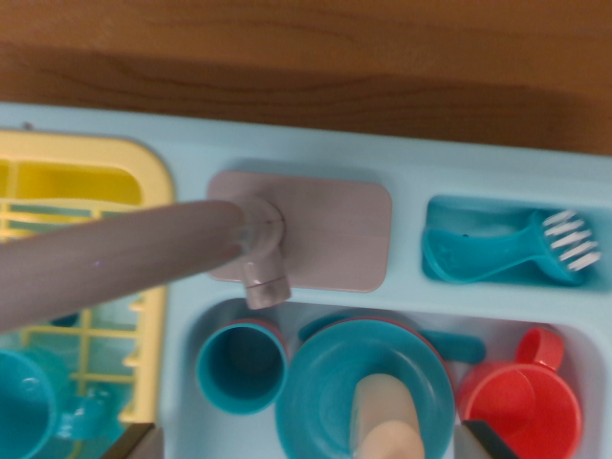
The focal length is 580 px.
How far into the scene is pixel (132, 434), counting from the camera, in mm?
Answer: 136 mm or so.
